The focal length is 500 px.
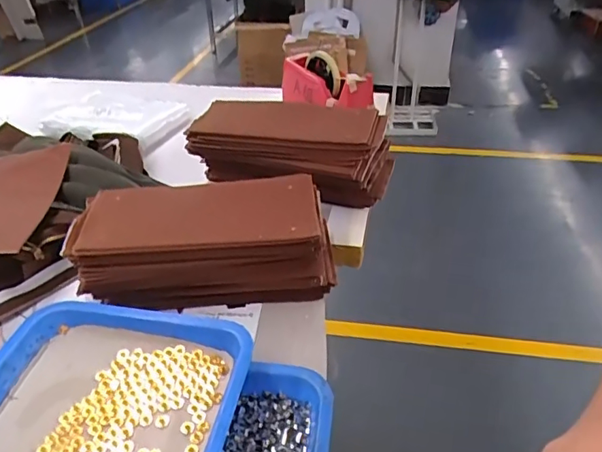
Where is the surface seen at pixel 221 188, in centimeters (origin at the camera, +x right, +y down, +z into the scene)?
(-9.4, -4.4, 59.5)

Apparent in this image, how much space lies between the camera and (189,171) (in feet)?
2.530

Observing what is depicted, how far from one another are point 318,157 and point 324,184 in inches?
1.40

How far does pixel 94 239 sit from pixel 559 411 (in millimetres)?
1220

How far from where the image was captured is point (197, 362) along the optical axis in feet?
1.523

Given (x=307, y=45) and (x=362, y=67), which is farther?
(x=362, y=67)

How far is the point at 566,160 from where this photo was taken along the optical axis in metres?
2.052

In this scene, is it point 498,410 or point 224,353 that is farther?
point 498,410

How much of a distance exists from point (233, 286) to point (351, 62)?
1985mm

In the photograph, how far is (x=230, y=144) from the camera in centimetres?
67.3

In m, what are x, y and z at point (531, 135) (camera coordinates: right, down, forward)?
(1.188, -0.465, 2.601)

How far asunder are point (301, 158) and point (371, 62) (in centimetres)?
199.0

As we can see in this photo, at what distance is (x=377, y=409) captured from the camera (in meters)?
1.319

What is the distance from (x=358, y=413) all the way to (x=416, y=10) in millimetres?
1733

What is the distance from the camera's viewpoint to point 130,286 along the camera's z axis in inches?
20.82

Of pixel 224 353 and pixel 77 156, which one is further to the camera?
pixel 77 156

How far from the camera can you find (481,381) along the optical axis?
1.317 meters

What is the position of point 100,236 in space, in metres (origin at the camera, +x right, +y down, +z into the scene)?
(-0.209, 0.011, 0.526)

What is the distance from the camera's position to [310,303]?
0.563 m

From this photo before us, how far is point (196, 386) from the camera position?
1.458ft

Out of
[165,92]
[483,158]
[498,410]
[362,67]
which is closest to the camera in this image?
[165,92]

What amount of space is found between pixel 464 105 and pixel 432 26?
40.5 cm

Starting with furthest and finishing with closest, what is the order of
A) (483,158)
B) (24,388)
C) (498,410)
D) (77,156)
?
(483,158) > (498,410) > (77,156) > (24,388)
